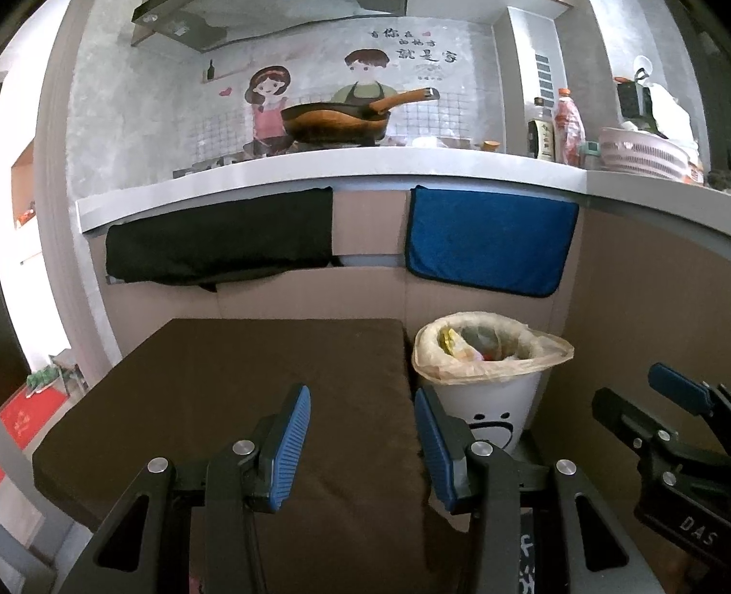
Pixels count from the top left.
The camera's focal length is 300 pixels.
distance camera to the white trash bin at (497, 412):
40 cm
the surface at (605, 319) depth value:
47 cm
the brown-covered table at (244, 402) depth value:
38 cm
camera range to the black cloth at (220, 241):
57 cm
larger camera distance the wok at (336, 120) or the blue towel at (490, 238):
the wok
